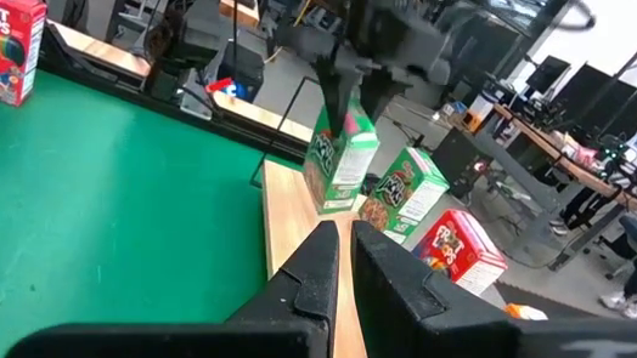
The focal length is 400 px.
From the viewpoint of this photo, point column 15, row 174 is 388 mm away.
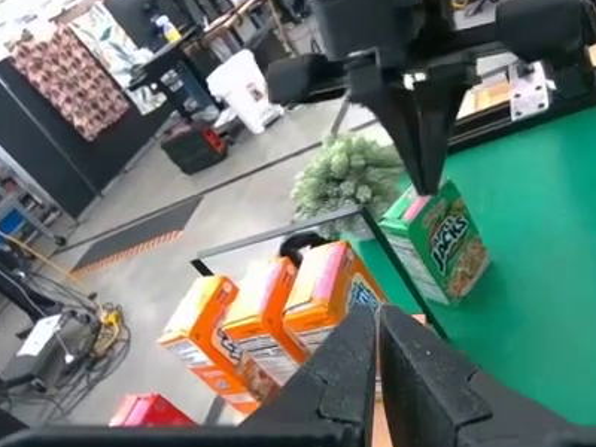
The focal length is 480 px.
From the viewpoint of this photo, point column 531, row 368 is 385 mm away.
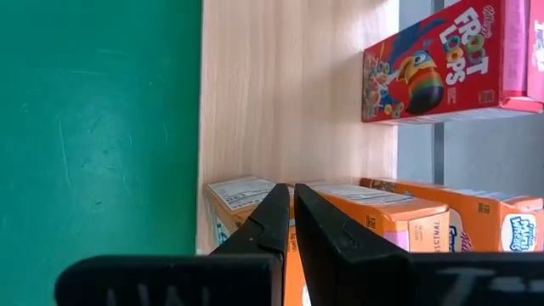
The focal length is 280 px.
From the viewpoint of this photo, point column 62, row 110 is 220 mm away.
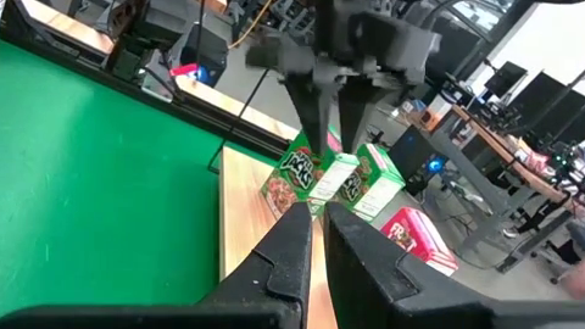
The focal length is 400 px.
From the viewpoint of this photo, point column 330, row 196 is 490 mm away.
